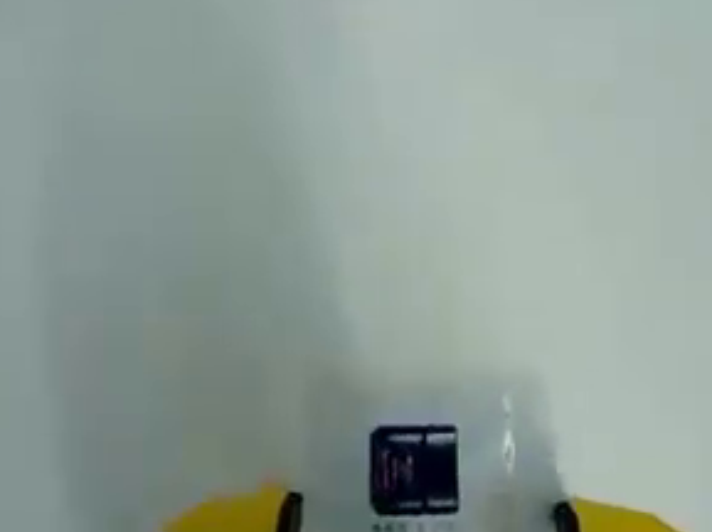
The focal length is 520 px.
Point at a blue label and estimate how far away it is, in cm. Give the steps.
Pixel: (415, 476)
Endpoints: (370, 470), (457, 470)
Size in the image = 457 - 370 = 87 px
True size ~ 2.1 cm
Depth = focal length * true size / size in the image = 520 * 2.1 / 87 = 12.6 cm
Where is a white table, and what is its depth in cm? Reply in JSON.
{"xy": [577, 89], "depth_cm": 14.5}
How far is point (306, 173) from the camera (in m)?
0.139
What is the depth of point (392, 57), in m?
0.148
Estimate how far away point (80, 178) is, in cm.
14.0
